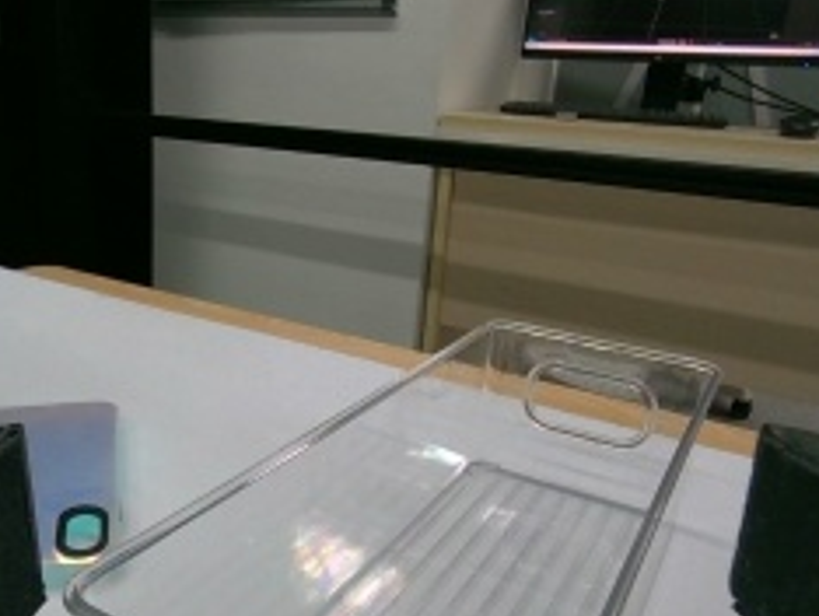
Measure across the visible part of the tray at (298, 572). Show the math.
Real size ≈ 12.1 cm
Edges: (92, 572), (649, 572)
Apparent size = 649 − 92 = 557 px
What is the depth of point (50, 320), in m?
0.557
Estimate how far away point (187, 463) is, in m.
0.361
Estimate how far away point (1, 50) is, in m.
1.526
